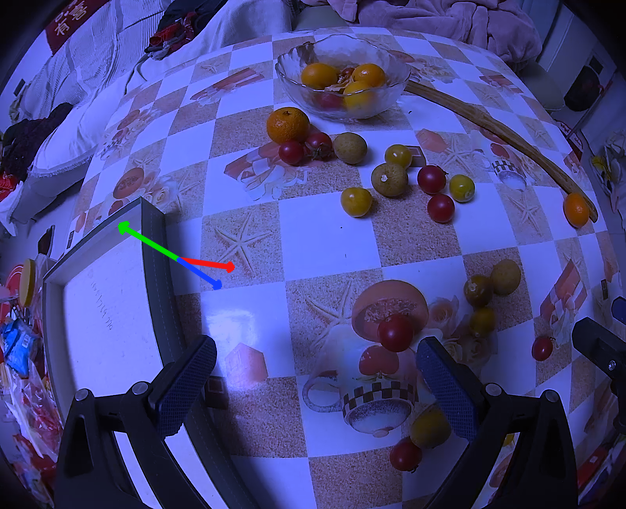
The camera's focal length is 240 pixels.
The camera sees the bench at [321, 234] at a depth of 16.9 centimeters.
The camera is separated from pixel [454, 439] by 12.2 centimeters.
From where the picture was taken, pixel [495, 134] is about 18.6 centimeters away.
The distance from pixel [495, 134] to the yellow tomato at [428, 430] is 29.5 centimeters.
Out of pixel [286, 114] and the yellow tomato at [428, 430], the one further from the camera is pixel [286, 114].
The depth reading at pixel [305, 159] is 18.8 centimeters.
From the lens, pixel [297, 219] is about 17.4 centimeters away.
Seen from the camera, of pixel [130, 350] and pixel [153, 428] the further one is pixel [130, 350].
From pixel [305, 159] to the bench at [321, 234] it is 7.1 centimeters.
